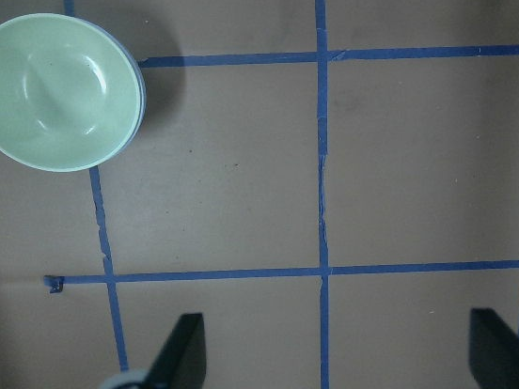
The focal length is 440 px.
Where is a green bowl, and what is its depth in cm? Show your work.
Pixel: (72, 88)
Endpoints: (72, 18), (72, 170)
Span in the image = 170 - 18 = 152 px
Actual span ≈ 13.5 cm
Distance from the camera = focal length · actual span / span in the image = 440 · 13.5 / 152 = 39.1 cm
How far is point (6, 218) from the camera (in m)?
0.484
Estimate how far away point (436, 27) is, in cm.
43.5
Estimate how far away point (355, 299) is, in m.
0.515
